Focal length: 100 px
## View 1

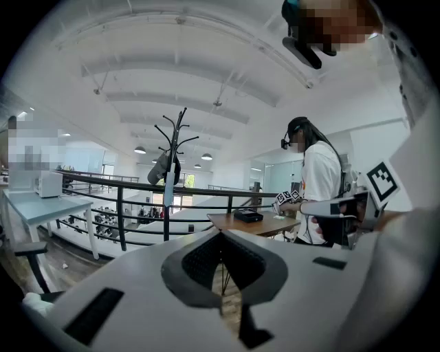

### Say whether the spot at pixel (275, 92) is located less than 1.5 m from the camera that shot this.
No

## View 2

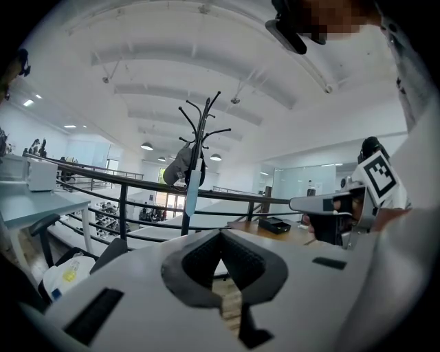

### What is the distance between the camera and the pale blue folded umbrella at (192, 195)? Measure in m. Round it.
0.6

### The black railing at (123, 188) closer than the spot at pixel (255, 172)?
Yes

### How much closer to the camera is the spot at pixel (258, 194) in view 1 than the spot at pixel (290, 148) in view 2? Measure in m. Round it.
0.9

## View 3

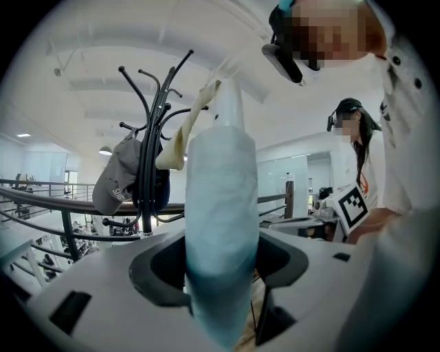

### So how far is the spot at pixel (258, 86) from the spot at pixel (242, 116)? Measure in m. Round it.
3.3

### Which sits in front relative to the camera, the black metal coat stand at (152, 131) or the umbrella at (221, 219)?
umbrella

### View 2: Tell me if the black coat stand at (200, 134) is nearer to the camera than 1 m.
Yes

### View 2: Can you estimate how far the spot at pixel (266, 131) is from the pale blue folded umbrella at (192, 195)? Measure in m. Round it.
3.9

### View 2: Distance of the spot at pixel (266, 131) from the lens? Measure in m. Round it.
3.5

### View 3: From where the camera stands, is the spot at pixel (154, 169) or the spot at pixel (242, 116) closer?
spot at pixel (242, 116)

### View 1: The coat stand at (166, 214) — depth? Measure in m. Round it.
0.8

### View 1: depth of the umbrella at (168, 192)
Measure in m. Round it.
0.8

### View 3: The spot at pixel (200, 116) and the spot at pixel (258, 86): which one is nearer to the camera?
spot at pixel (258, 86)

